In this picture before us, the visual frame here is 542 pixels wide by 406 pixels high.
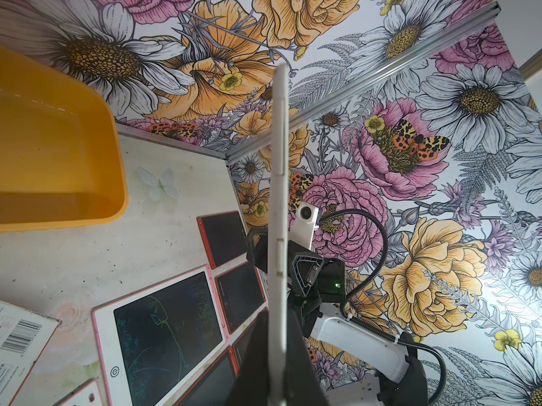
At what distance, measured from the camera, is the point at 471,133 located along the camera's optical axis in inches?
25.94

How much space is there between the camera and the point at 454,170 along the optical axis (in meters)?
0.680

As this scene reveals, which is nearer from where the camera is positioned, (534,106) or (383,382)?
(383,382)

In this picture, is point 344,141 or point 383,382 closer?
point 383,382

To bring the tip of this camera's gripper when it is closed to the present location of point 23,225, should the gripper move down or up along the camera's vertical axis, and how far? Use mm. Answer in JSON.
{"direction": "up", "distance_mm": 22}

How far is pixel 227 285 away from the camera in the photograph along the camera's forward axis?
0.677 metres

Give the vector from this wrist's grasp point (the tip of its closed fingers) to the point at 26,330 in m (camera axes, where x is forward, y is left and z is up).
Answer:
(0.184, 0.289, -0.092)

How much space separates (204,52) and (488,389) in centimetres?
112.4

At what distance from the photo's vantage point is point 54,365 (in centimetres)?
32.2

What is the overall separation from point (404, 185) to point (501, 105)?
0.326 m

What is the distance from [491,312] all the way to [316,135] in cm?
74.4

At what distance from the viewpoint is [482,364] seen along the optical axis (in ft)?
2.174

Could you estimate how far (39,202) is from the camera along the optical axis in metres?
0.355

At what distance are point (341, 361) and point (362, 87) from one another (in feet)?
2.976

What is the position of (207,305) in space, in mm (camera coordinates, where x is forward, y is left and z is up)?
(587, 158, -241)

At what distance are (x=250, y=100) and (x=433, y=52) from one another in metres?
0.597

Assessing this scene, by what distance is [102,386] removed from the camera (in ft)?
1.173

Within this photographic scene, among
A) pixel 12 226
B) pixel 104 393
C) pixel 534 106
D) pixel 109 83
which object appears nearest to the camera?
pixel 12 226

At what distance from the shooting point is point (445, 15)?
0.601m

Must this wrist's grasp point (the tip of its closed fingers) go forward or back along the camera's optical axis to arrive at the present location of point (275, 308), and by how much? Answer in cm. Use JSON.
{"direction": "back", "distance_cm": 2.4}

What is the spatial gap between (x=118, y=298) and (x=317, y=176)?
671mm

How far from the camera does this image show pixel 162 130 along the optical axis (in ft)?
2.139

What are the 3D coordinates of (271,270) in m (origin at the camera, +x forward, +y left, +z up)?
(0.073, 0.000, -0.020)

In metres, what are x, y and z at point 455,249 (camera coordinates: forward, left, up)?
(0.684, -0.567, -0.134)

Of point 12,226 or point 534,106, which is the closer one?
point 12,226

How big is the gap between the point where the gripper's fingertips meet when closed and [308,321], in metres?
0.416

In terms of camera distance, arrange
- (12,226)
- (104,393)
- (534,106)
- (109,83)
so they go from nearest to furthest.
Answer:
(12,226) < (104,393) < (109,83) < (534,106)
